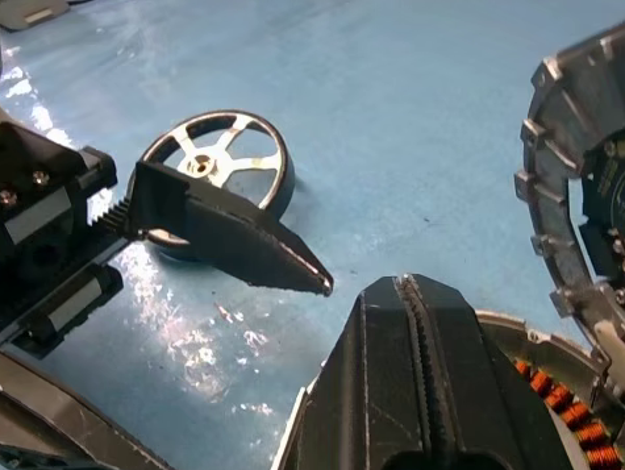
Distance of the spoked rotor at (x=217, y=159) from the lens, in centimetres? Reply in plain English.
In camera coordinates, the spoked rotor at (x=217, y=159) has a depth of 25.7 centimetres.

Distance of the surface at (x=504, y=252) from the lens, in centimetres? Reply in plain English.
In camera coordinates, the surface at (x=504, y=252) has a depth of 21.6 centimetres.

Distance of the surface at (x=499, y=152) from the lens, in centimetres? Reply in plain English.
In camera coordinates, the surface at (x=499, y=152) has a depth of 26.9 centimetres.

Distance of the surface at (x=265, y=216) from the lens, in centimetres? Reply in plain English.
In camera coordinates, the surface at (x=265, y=216) has a depth of 16.1 centimetres.

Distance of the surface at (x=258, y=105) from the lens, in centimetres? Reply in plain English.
In camera coordinates, the surface at (x=258, y=105) has a depth of 37.2 centimetres.

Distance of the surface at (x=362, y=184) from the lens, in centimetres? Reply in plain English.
In camera coordinates, the surface at (x=362, y=184) has a depth of 27.1 centimetres.

